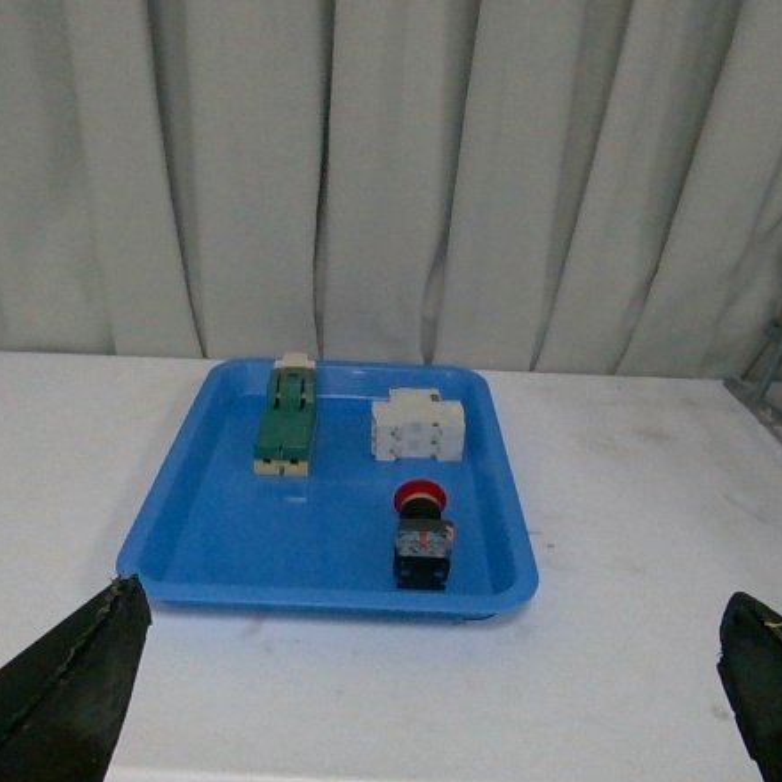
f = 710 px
| the button lateral offset relative to the gripper (centimeters; use signs: + is right) | 3.4 |
| L/R offset from the fingertips to the blue tray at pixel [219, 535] (centimeters; positive means right) | -10.9 |
| gripper advance needed to reach the button (centimeters) | 30.3 |
